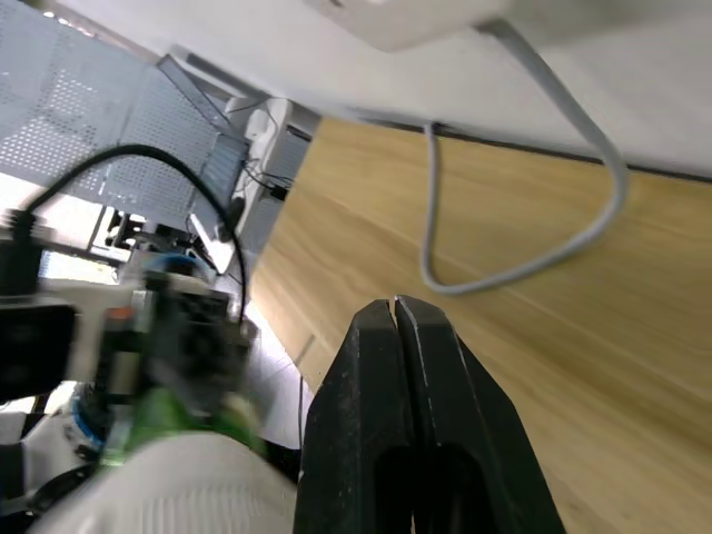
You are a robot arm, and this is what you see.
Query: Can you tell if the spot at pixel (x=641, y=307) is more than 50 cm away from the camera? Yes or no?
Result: No
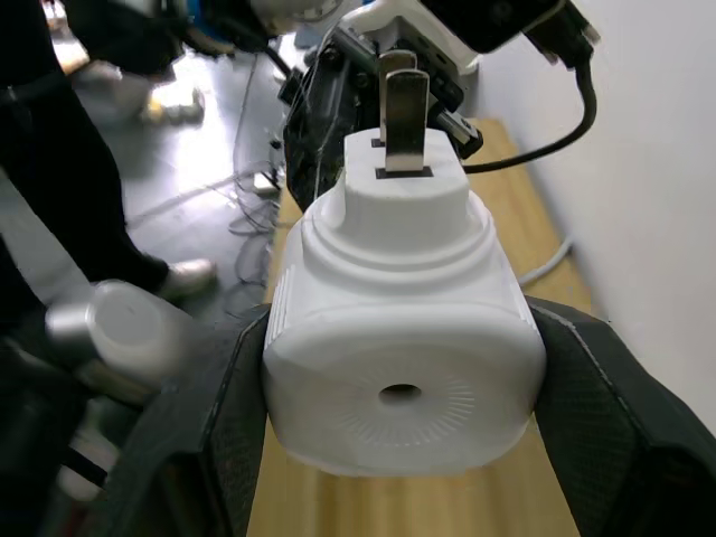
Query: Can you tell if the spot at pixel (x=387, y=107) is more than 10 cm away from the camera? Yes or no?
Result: No
